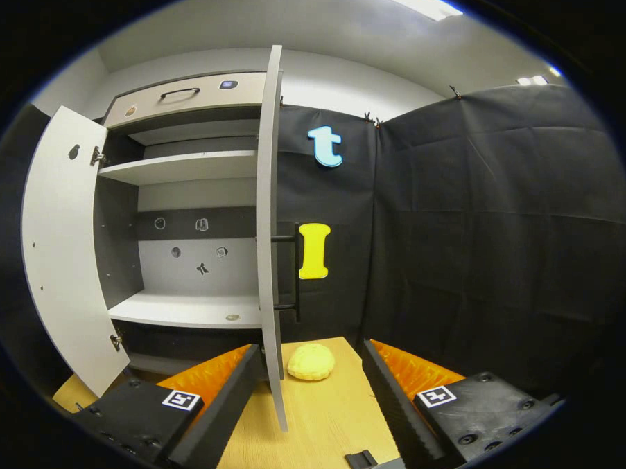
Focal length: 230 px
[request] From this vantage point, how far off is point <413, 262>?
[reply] 1002 millimetres
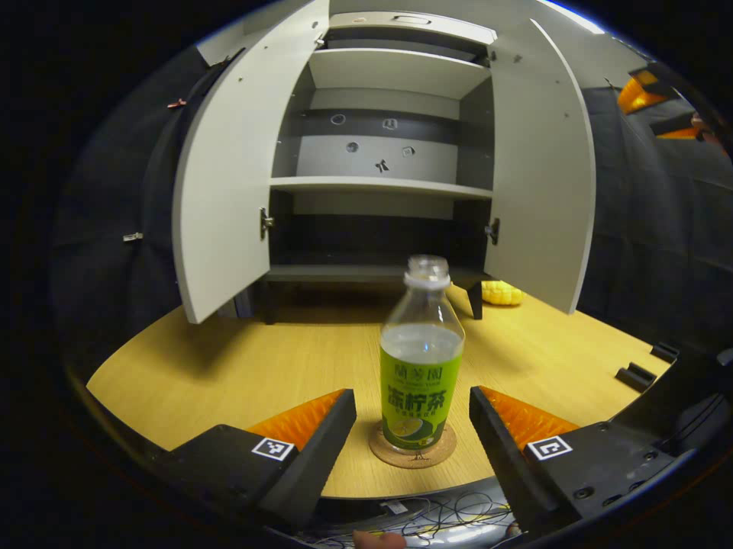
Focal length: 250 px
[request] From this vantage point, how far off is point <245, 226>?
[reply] 350 millimetres
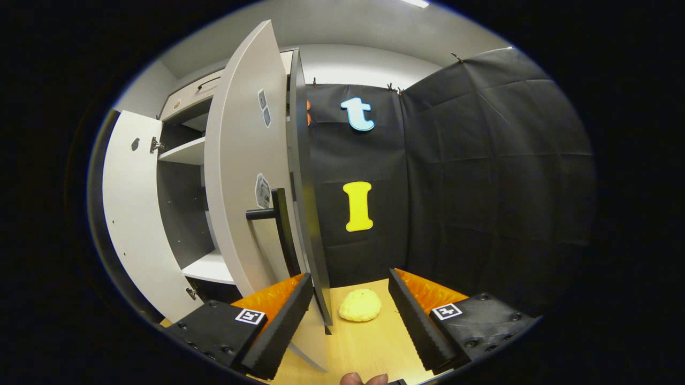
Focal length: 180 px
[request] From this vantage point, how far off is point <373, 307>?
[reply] 539 millimetres
